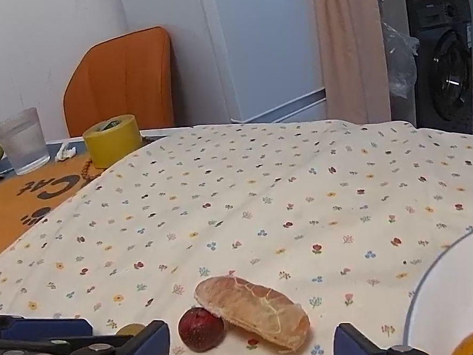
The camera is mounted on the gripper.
Q1. Let's figure out how wide the red strawberry-like fruit near (199,328) is.
1. 26 millimetres
2. 43 millimetres
A1. 1

Q2. In this image, which is closer: the red strawberry-like fruit near (199,328) or the yellow tape roll?
1. the red strawberry-like fruit
2. the yellow tape roll
A2. 1

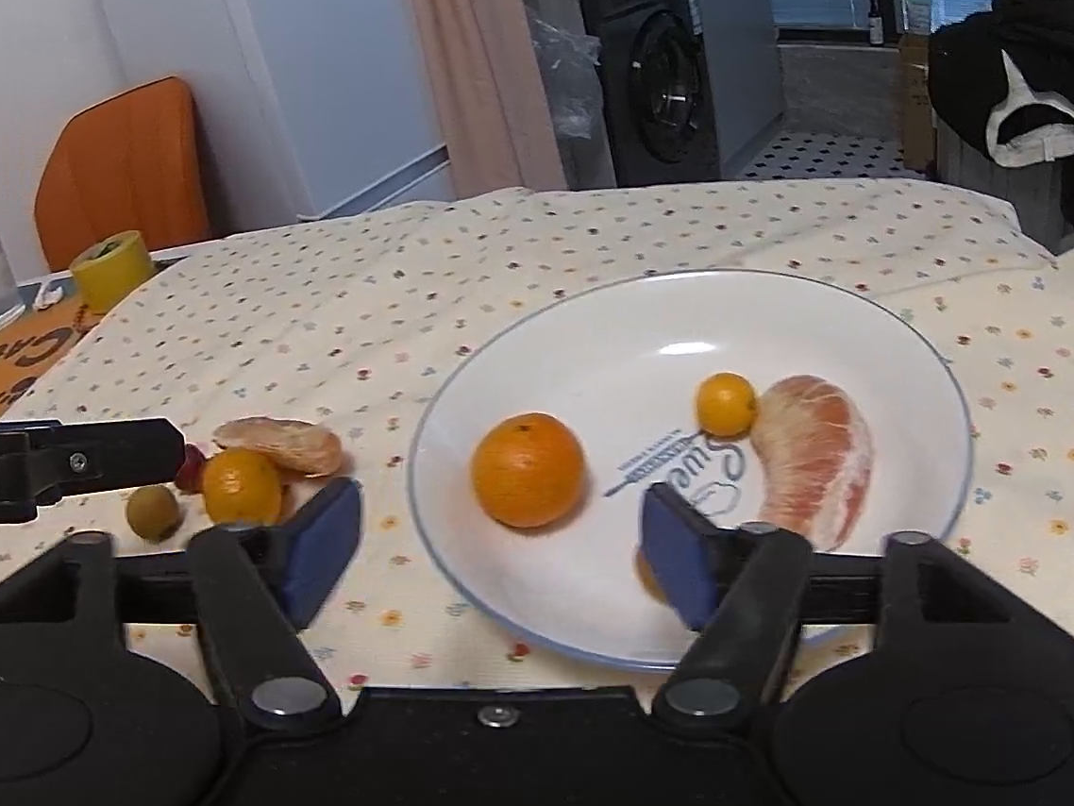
Q3. Let's figure out how wide the brownish-yellow round fruit near (527,461) is.
1. 164 millimetres
2. 21 millimetres
3. 82 millimetres
4. 41 millimetres
A3. 4

Q4. In this image, which is closer: the yellow tape roll or the brownish-yellow round fruit near (527,461)?
1. the yellow tape roll
2. the brownish-yellow round fruit
A4. 2

